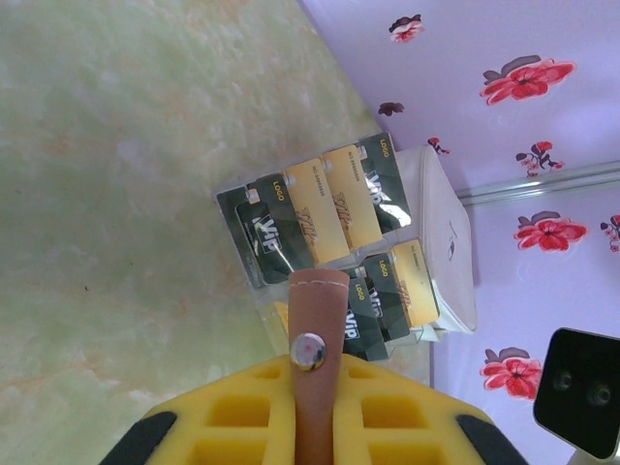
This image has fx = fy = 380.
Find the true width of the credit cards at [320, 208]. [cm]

I'd say 3.1 cm.

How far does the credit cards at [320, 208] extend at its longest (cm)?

I'd say 8.4 cm.

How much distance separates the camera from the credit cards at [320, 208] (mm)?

That's 311 mm.

